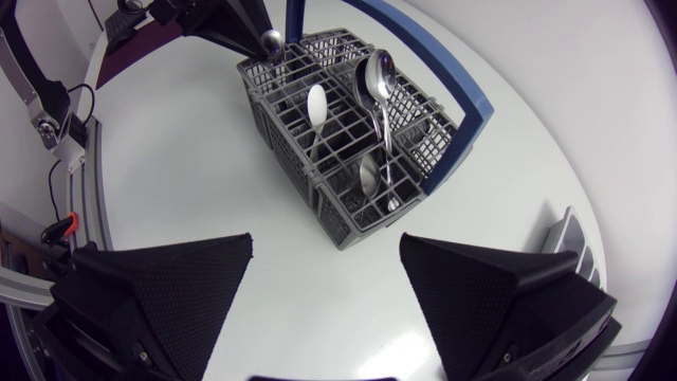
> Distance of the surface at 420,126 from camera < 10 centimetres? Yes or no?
no
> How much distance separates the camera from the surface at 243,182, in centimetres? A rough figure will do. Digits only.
30
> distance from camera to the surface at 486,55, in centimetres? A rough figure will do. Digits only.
48
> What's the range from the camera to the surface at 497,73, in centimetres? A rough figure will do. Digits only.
47
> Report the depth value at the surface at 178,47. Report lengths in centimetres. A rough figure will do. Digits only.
42
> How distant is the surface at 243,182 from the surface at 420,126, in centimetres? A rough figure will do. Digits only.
22
